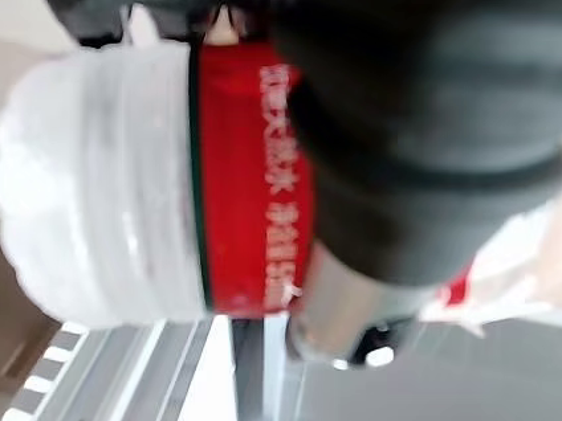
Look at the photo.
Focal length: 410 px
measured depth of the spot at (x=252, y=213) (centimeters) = 8.2
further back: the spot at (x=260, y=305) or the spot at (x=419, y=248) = spot at (x=260, y=305)
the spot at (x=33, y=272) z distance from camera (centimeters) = 8.4
